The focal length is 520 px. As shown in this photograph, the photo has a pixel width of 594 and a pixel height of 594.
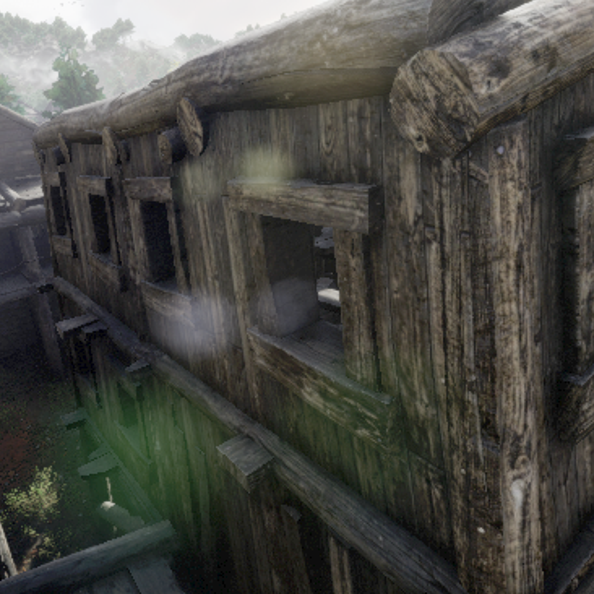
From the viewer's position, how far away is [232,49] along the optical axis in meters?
3.23

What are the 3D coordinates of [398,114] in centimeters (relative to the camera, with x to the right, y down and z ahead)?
(43, -80, 225)

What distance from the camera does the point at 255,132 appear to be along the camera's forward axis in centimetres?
329

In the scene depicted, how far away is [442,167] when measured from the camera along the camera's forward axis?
2247mm

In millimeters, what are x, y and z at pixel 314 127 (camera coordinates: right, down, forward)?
(89, -958, 2851)

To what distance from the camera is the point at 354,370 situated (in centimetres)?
306

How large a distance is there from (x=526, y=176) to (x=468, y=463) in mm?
1331

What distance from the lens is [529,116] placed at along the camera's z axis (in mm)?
2350

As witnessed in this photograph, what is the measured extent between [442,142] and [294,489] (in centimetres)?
271

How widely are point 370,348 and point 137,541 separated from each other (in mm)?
4662

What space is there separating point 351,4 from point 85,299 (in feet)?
22.8

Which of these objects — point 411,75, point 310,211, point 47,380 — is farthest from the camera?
point 47,380

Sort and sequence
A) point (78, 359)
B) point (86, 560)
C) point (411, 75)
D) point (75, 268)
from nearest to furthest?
1. point (411, 75)
2. point (86, 560)
3. point (75, 268)
4. point (78, 359)

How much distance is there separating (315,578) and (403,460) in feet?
5.78

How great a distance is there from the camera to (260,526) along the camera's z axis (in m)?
4.79

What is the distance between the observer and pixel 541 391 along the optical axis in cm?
279

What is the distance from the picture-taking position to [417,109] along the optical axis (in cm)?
217

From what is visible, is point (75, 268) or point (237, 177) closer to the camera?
point (237, 177)

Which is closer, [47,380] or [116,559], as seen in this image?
[116,559]

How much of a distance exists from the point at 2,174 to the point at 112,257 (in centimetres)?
1314

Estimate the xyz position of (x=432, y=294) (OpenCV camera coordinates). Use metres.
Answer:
(0.61, -0.03, 2.50)

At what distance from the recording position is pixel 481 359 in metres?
2.45

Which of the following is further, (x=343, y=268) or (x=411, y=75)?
(x=343, y=268)
